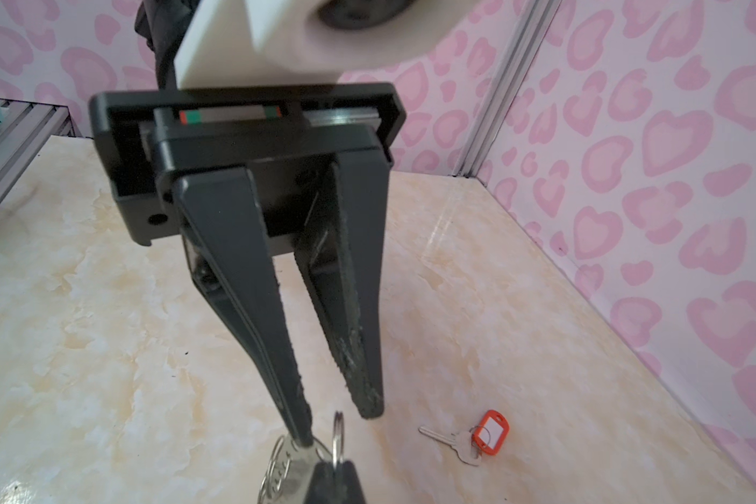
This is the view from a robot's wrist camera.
Should you shift left or right to be lined up with the silver key located at (458,439)?
A: left
B: right
Answer:
B
If the gripper were to line up with the orange-tagged key located at (491,432), would it shift left or right?
A: right
B: left
Answer:
A
how far in front of the tool tip is the silver key located at (458,439), along the approach
A: 3.5 cm
B: 31.5 cm
C: 15.1 cm
D: 7.2 cm
Answer:
C
Please tell me the depth of the orange-tagged key located at (491,432) as seen from the camera.
A: 65.1 cm
B: 31.2 cm
C: 15.0 cm
D: 7.2 cm
Answer:
B
